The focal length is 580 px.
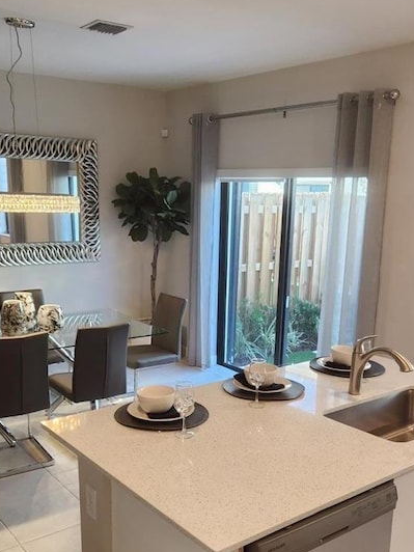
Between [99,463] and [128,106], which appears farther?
[128,106]

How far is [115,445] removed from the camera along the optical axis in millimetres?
1885

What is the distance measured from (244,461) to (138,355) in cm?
295

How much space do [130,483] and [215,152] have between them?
447cm

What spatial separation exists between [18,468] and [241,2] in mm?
3079

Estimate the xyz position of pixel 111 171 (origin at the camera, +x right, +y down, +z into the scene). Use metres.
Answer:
(-0.99, -1.07, 6.11)

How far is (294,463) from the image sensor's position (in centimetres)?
180

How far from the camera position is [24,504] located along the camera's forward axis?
10.4 ft

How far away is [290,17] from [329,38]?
59 cm

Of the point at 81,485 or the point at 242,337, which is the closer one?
the point at 81,485

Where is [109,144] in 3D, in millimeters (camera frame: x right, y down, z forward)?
(-1002, -1328, 6068)

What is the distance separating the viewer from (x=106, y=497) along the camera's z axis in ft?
6.07

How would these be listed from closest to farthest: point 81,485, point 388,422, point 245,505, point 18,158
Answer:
point 245,505 → point 81,485 → point 388,422 → point 18,158

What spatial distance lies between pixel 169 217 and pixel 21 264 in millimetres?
1520

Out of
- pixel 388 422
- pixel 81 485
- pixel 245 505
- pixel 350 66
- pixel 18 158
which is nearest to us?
pixel 245 505

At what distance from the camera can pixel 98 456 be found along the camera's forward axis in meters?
1.81

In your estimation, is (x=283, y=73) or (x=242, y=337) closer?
(x=283, y=73)

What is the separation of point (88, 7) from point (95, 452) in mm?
2686

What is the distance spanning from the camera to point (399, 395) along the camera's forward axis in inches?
101

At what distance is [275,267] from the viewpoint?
5533mm

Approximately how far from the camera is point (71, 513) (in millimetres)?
3106

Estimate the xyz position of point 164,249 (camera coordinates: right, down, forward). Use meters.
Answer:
(-0.48, -0.29, 6.53)

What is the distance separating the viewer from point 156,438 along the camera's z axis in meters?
1.95
